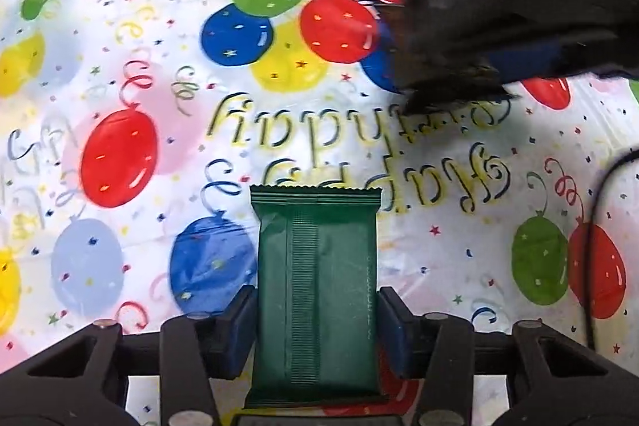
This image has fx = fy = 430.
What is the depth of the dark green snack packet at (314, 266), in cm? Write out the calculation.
True size ≈ 8.0 cm
Endpoints: (314, 187), (314, 404)
Size in pixels = 404 − 187 = 217 px
Depth = focal length × true size / size in pixels = 430 × 8.0 / 217 = 15.9 cm
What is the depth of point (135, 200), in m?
0.183
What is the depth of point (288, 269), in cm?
15.3
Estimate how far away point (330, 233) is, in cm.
15.9
